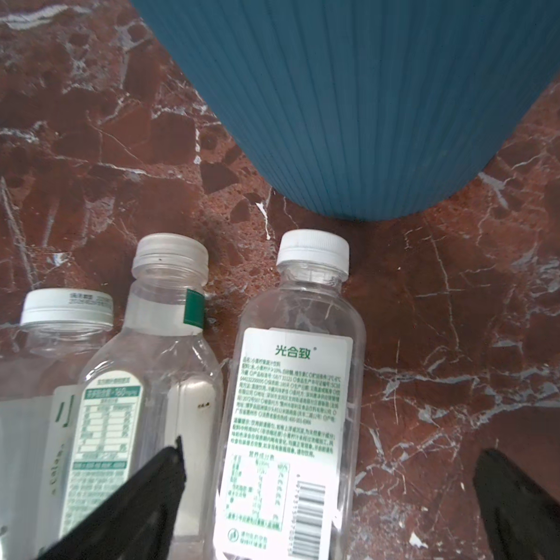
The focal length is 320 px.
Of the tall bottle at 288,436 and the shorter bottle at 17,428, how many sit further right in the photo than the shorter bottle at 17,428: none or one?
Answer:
One.
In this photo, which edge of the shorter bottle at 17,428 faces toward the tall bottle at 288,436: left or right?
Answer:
Right.
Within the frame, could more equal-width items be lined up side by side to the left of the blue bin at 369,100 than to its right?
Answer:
Yes.
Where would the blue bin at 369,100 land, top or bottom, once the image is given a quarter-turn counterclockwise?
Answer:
Top.
